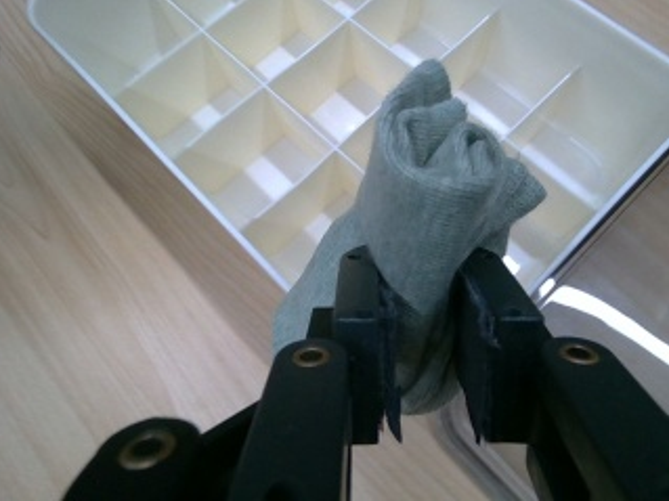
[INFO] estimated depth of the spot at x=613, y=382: 5.9 centimeters
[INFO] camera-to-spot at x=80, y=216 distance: 29.9 centimeters
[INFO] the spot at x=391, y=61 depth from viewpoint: 26.4 centimeters
